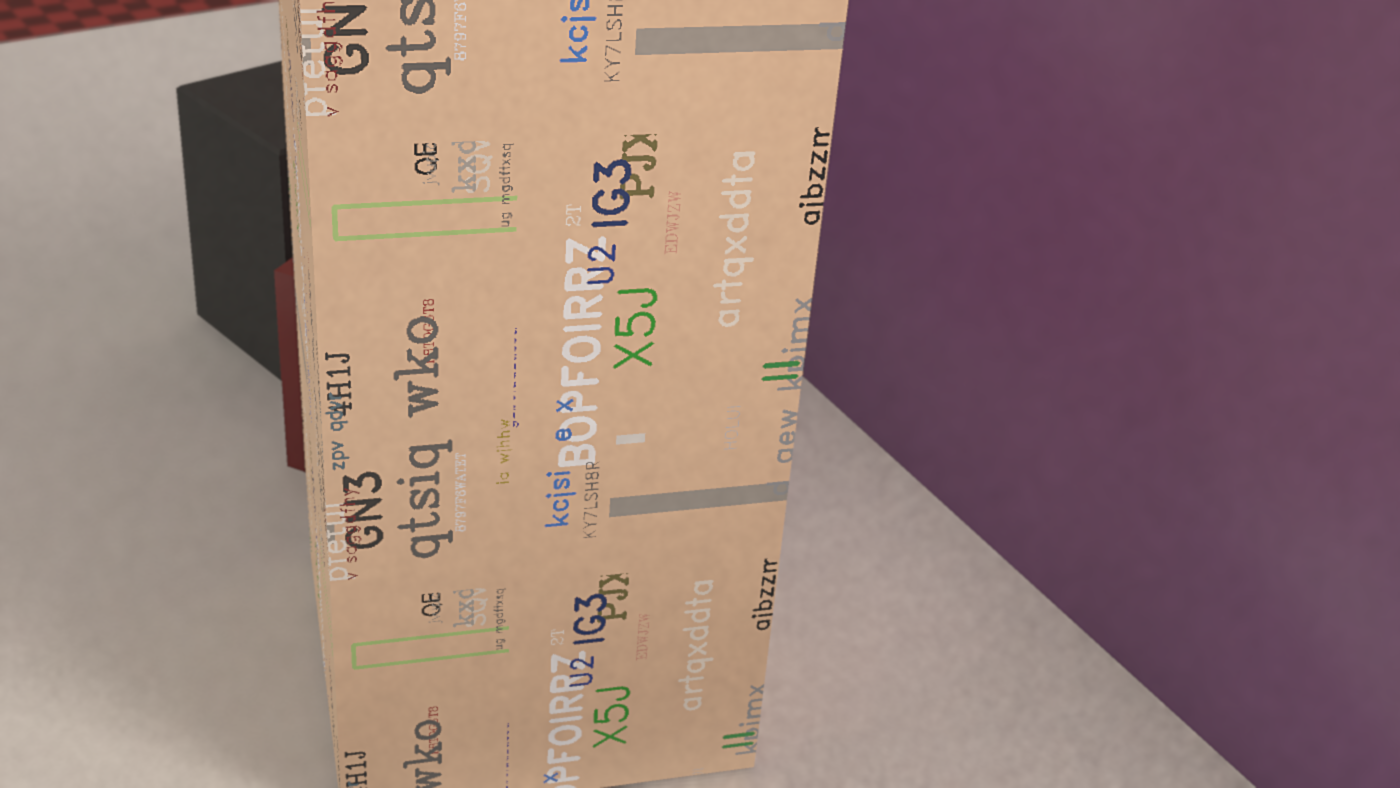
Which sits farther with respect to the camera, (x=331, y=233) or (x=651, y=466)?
(x=651, y=466)

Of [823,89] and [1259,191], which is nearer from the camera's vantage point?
[823,89]

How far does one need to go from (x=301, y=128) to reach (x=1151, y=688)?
185 millimetres

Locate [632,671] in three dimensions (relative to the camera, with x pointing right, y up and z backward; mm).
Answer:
(-11, -44, -279)

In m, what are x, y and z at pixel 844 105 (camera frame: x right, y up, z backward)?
(0.030, 0.060, -0.366)

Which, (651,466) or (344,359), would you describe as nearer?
(344,359)

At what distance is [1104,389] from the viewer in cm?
31.5

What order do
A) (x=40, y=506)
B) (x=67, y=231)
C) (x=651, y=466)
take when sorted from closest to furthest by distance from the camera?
(x=651, y=466) → (x=40, y=506) → (x=67, y=231)

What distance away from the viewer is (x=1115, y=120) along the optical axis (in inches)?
11.70

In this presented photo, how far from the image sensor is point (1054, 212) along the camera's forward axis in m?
0.316

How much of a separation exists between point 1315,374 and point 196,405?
0.748ft

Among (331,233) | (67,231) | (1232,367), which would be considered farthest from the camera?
(67,231)

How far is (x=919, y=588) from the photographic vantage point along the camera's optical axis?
1.124 ft

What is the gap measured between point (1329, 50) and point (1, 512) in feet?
0.828

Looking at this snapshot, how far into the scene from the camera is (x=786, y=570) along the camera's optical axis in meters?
0.344

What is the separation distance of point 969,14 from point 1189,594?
0.366 ft

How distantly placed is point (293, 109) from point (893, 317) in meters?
0.154

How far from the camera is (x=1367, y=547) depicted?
0.270 m

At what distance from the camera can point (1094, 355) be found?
315 millimetres

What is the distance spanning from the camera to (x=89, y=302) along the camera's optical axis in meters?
0.409

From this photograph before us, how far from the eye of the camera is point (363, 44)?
0.696 ft

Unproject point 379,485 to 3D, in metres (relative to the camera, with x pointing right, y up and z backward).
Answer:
(-0.045, -0.013, -0.247)

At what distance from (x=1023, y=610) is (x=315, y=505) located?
0.448 feet
